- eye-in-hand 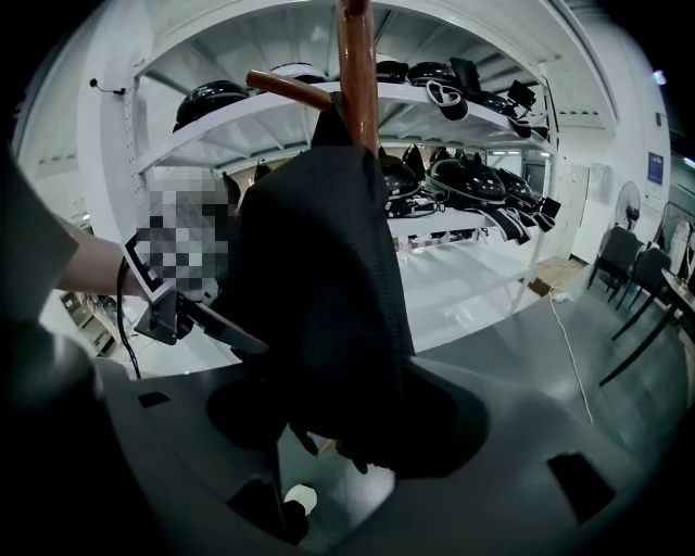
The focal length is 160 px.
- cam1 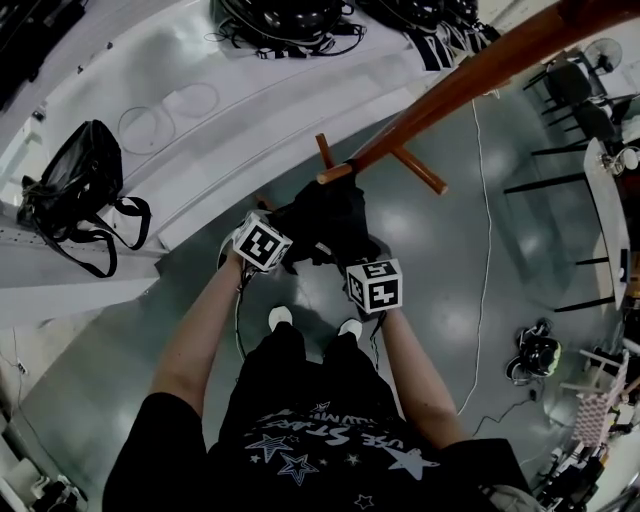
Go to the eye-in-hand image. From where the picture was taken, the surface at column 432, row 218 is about 53.1 cm away.
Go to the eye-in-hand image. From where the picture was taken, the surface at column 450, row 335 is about 87.3 cm away.
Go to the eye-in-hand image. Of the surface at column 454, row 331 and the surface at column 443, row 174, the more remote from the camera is the surface at column 454, row 331.
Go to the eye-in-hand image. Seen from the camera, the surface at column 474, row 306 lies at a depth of 80.4 cm.
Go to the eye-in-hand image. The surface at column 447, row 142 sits 86.8 cm from the camera.
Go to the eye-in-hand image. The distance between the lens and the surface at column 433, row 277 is 90.3 cm.
